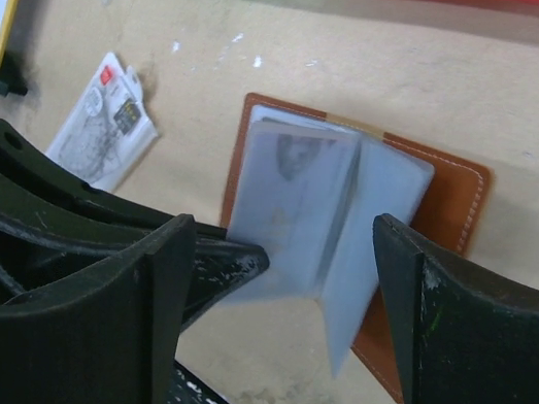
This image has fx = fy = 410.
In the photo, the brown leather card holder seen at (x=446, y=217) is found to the right of the gripper.
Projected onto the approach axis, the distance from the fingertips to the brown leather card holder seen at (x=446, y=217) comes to 0.026 metres.
